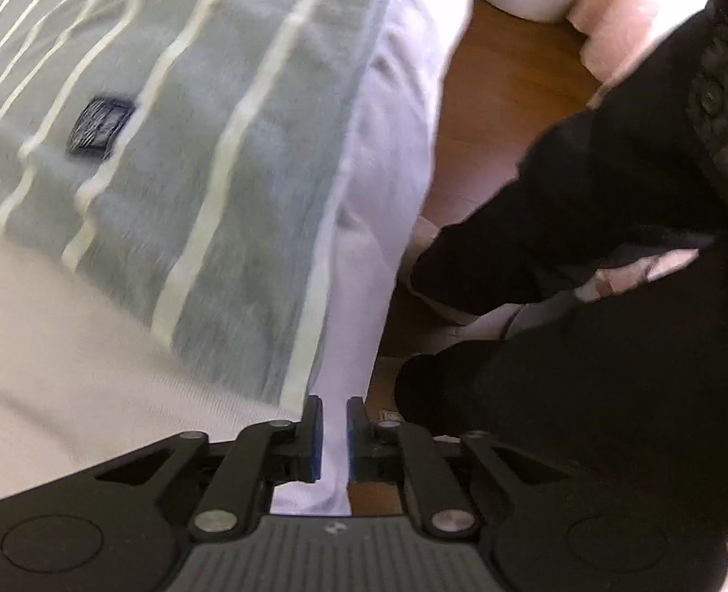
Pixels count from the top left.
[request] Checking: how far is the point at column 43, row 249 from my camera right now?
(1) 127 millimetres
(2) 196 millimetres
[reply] 2
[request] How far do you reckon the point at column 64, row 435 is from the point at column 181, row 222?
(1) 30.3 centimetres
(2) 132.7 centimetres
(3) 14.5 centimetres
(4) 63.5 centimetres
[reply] 3
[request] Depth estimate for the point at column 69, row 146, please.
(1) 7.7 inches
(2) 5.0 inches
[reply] 1
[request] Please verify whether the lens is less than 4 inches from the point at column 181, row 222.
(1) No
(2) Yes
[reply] 1
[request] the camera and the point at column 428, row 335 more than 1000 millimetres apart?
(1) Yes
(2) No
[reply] 2
